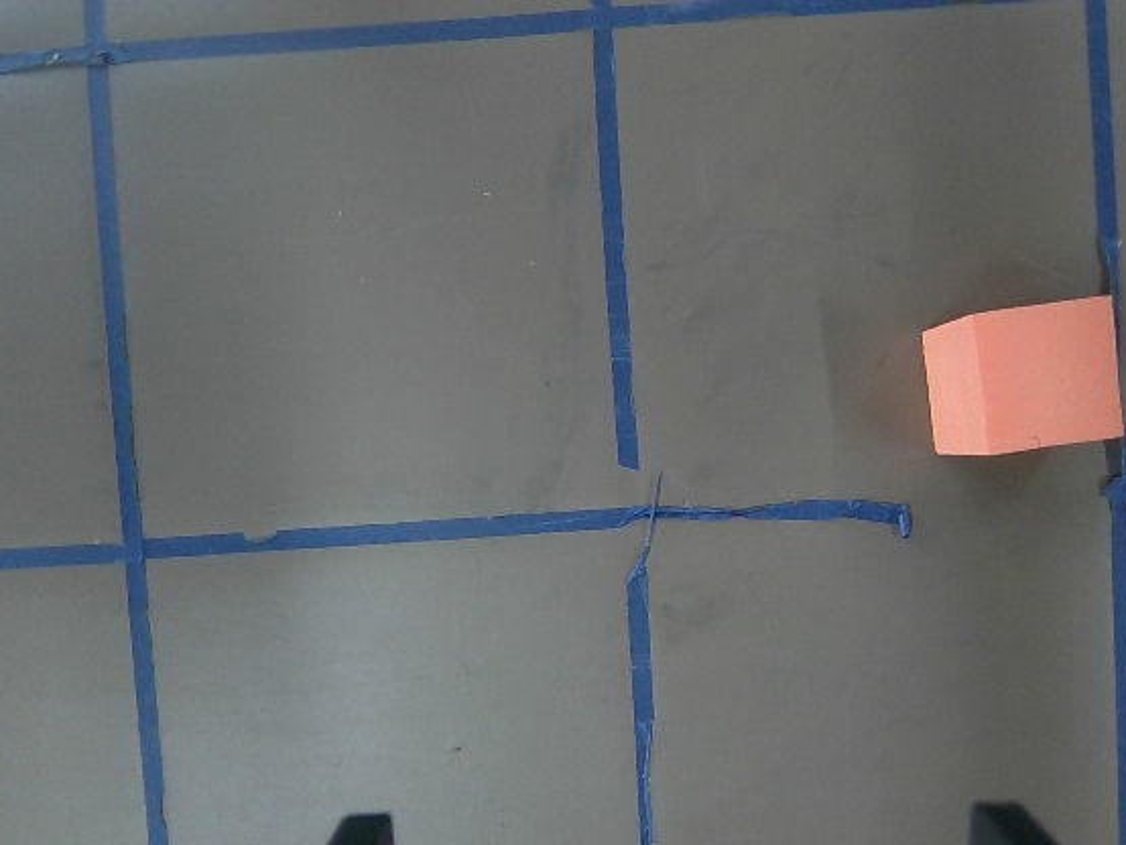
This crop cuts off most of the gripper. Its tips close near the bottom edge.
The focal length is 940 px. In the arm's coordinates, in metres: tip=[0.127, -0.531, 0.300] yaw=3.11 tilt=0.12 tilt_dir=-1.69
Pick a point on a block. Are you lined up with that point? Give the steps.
Block: pixel (1019, 376)
Where the gripper would land: (630, 619)
Offset right in the image ≈ 0.164 m
Offset up in the image ≈ 0.105 m
Image right, in the arm's axes = (cos(yaw), sin(yaw)) = (cos(3.11), sin(3.11)) = (-1.000, 0.032)
Image up, in the arm's axes = (-sin(yaw), cos(yaw)) = (-0.032, -1.000)
Move = offset right × image right + offset up × image up = 0.164 × (-1.000, 0.032) + 0.105 × (-0.032, -1.000) = (-0.167, -0.100) m
New position = tip + move = (0.127, -0.531) + (-0.167, -0.100) = (-0.040, -0.631) m
Distance to move = √((-0.167)² + (-0.100)²) = 0.195 m
Lined up (within 0.02 m)? 0.195 ≥ 0.02, so no
